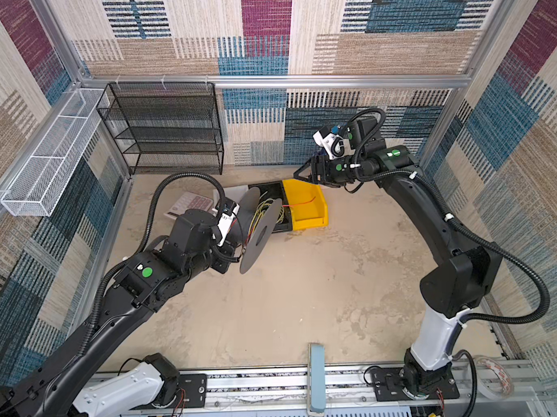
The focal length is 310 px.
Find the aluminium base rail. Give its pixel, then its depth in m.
(246, 391), 0.756 m
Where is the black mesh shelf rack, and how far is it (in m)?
(163, 124), 1.122 m
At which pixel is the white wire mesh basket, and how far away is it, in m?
(37, 189), 0.715 m
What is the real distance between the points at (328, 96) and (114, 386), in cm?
97.8
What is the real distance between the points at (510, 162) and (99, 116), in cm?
114.4
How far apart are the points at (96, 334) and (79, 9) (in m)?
0.834
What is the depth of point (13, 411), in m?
0.371
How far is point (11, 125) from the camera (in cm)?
70.6
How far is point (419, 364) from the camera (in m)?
0.649
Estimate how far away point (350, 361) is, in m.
0.791
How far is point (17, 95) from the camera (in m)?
0.724
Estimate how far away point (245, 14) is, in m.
0.833
